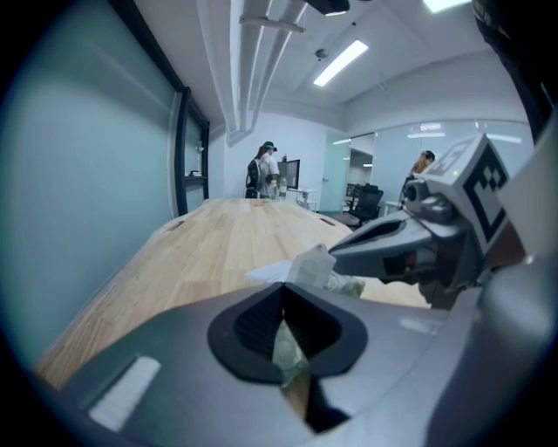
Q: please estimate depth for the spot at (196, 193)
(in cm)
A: 160.7
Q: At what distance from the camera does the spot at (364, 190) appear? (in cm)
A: 267.1
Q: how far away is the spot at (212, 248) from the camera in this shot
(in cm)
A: 32.9
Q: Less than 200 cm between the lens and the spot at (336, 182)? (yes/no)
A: No.
